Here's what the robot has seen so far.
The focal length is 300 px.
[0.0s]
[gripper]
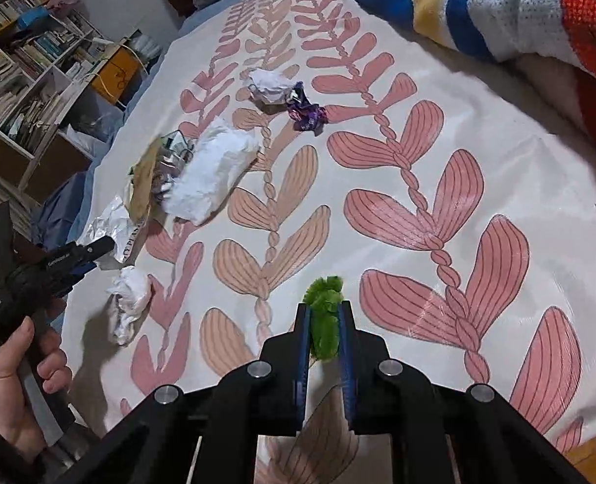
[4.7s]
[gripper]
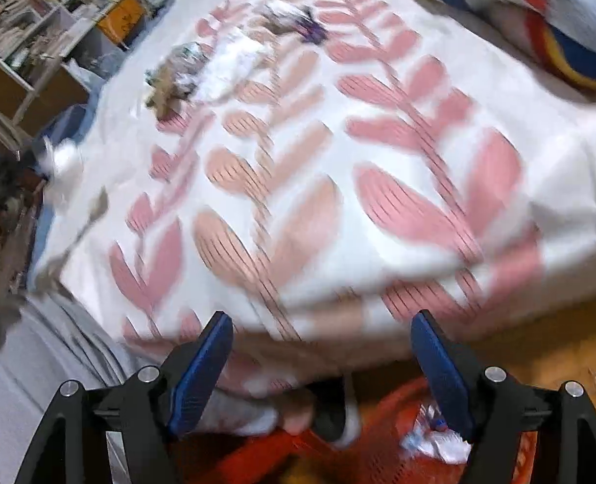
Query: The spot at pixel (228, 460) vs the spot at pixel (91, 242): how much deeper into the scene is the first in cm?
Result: 6.9 centimeters.
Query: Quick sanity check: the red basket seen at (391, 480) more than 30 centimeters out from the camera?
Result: Yes.
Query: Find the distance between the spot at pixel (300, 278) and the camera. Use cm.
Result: 17.5 centimeters.
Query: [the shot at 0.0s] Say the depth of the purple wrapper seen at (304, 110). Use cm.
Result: 27.1 centimeters.
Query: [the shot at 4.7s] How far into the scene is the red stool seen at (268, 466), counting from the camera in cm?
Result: 38.0 centimeters.
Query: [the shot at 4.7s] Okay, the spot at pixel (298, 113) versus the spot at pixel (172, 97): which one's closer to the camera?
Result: The spot at pixel (298, 113).
